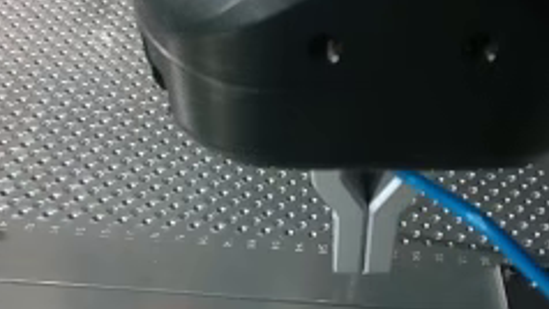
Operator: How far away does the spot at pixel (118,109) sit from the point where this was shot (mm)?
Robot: 692 mm
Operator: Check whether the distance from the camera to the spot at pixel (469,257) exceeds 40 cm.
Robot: yes
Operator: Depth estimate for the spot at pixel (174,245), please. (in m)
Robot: 0.573 m
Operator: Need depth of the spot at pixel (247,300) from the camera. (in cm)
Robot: 53.7 cm
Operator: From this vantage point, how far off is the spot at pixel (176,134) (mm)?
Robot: 674 mm
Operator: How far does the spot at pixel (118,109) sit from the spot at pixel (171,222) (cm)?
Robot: 15.5 cm
